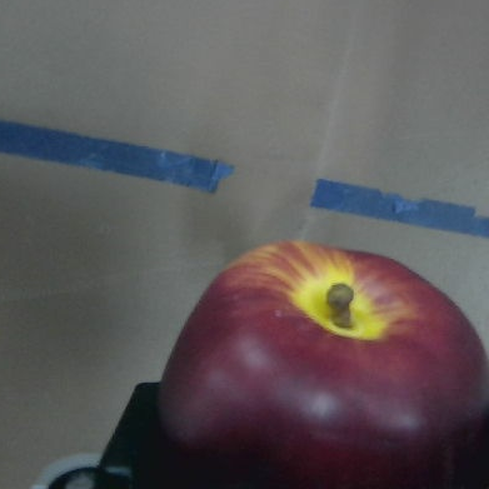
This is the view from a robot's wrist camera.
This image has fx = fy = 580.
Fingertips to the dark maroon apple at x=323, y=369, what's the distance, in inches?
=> approx. 1.2 in
